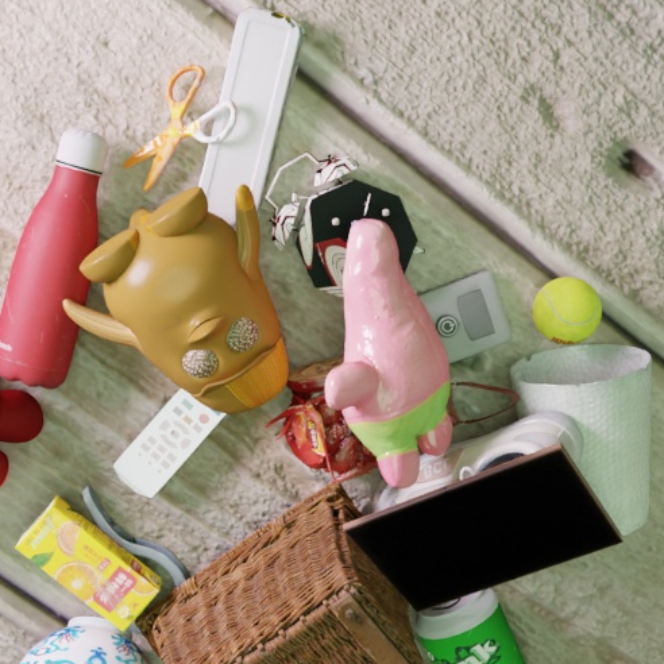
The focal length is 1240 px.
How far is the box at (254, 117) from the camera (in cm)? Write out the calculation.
Edge pixels: (274, 13), (225, 220)
Actual size parallel to the image plane ≈ 19.8 cm
Size in pixels = √((274 - 225)² + (220 - 13)²) = 213 px
Depth = focal length · actual size / size in pixels = 1240 · 19.8 / 213 = 115.3 cm
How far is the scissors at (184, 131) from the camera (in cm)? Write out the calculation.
Edge pixels: (141, 187), (236, 108)
Actual size parallel to the image plane ≈ 11.4 cm
Size in pixels = √((236 - 141)² + (187 - 108)²) = 124 px
Depth = focal length · actual size / size in pixels = 1240 · 11.4 / 124 = 114.0 cm
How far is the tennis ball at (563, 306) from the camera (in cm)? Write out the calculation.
Edge pixels: (532, 310), (602, 310)
Actual size parallel to the image plane ≈ 6.8 cm
Size in pixels = 602 - 532 = 70 px
Depth = focal length · actual size / size in pixels = 1240 · 6.8 / 70 = 120.5 cm
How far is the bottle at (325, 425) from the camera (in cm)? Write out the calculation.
Edge pixels: (295, 369), (337, 481)
Actual size parallel to the image plane ≈ 11.5 cm
Size in pixels = √((337 - 295)² + (481 - 369)²) = 120 px
Depth = focal length · actual size / size in pixels = 1240 · 11.5 / 120 = 118.8 cm
